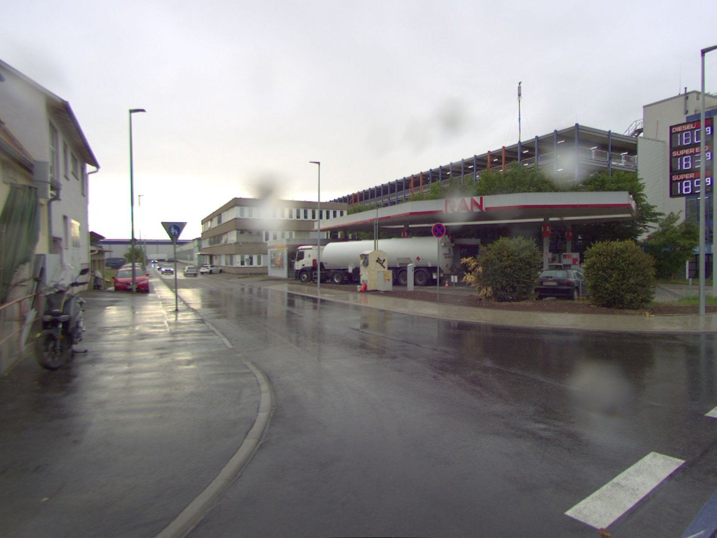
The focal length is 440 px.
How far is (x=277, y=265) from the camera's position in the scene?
1849 inches

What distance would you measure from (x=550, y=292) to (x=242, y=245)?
55.0m

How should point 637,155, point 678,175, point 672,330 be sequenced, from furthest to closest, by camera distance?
point 637,155, point 678,175, point 672,330

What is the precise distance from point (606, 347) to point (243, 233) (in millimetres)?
58790

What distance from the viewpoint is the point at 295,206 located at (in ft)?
231

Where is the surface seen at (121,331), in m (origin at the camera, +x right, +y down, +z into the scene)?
(-5.30, 1.33, 10.25)

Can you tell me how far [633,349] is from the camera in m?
14.1

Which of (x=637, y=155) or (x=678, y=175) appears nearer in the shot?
(x=678, y=175)

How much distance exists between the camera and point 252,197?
67.3 meters

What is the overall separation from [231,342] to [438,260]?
2172 cm

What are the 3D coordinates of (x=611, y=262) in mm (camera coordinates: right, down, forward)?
(8513, -197, 14607)

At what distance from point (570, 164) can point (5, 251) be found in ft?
161

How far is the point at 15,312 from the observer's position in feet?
26.5

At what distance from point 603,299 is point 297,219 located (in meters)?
58.8

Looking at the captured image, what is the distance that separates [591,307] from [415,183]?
6508 centimetres

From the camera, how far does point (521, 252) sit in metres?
16.5

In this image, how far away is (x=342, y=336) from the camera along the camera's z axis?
33.3 feet

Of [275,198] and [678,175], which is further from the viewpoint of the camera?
[275,198]

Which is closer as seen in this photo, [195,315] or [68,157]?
[195,315]

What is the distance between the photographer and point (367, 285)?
24.6 metres

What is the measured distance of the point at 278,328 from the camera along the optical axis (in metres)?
11.4

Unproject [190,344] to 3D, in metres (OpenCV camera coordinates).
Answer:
(-3.21, 1.40, 8.72)

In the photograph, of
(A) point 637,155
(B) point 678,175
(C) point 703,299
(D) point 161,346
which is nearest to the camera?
(D) point 161,346
